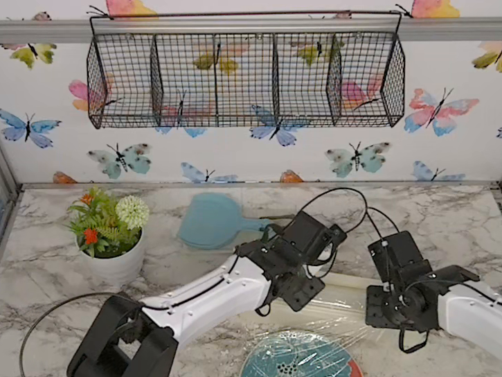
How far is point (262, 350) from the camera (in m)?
0.937
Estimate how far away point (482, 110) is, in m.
1.118
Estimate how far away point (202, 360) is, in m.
0.954
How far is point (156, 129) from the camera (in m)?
1.157
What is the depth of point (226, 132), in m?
1.166
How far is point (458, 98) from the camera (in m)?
1.100
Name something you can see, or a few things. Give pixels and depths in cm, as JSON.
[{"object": "potted plant in white pot", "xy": [108, 230], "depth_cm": 94.1}]
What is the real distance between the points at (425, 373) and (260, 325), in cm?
31.1
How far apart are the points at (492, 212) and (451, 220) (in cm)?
10.3
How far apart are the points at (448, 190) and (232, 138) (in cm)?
52.3
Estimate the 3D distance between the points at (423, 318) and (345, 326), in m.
0.262
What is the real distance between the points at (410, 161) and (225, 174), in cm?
43.9
